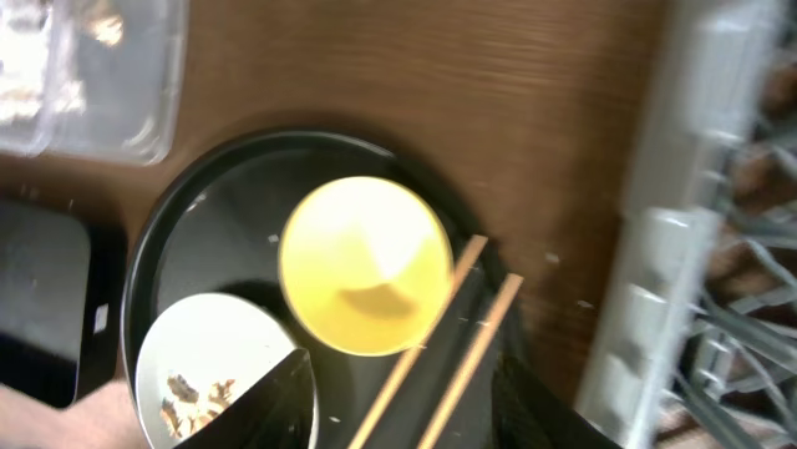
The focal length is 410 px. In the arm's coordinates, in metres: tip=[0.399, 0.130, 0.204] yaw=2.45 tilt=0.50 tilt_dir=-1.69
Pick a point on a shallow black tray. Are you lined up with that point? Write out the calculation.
Shallow black tray: pixel (206, 248)
Spot straight below the gripper: (477, 268)
Offset right in the image ≈ -0.249 m
Offset up in the image ≈ 0.007 m
Image right, in the arm's axes = (cos(yaw), sin(yaw)) = (cos(2.45), sin(2.45)) = (-0.770, 0.638)
Image up, in the arm's axes = (-sin(yaw), cos(yaw)) = (-0.638, -0.770)
Move = offset right · image right + offset up · image up = -0.249 · (-0.770, 0.638) + 0.007 · (-0.638, -0.770) = (0.187, -0.164) m
New position = tip + move = (0.399, 0.130) + (0.187, -0.164) = (0.586, -0.034) m
Length of the move = √(0.187² + (-0.164)²) = 0.249 m
Lined up (within 0.02 m)? 0.249 ≥ 0.02, so no
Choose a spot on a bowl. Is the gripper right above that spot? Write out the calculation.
Bowl: pixel (366, 262)
Spot straight below the gripper: (477, 268)
Offset right in the image ≈ -0.084 m
Offset up in the image ≈ 0.002 m
Image right, in the arm's axes = (cos(yaw), sin(yaw)) = (cos(2.45), sin(2.45)) = (-0.770, 0.638)
Image up, in the arm's axes = (-sin(yaw), cos(yaw)) = (-0.638, -0.770)
Move = offset right · image right + offset up · image up = -0.084 · (-0.770, 0.638) + 0.002 · (-0.638, -0.770) = (0.063, -0.055) m
New position = tip + move = (0.399, 0.130) + (0.063, -0.055) = (0.462, 0.075) m
Length of the move = √(0.063² + (-0.055)²) = 0.084 m
Lined up (within 0.02 m)? 0.084 ≥ 0.02, so no
